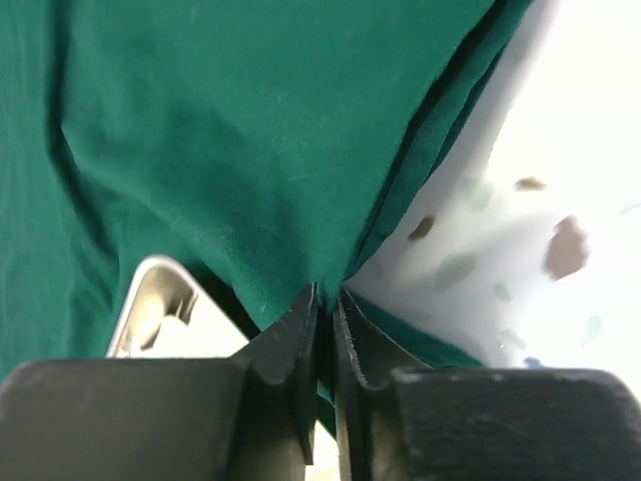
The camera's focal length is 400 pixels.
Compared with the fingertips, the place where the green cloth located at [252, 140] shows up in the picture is higher.
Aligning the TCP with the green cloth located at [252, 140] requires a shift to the left.
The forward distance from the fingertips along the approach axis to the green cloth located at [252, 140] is 0.083 m.
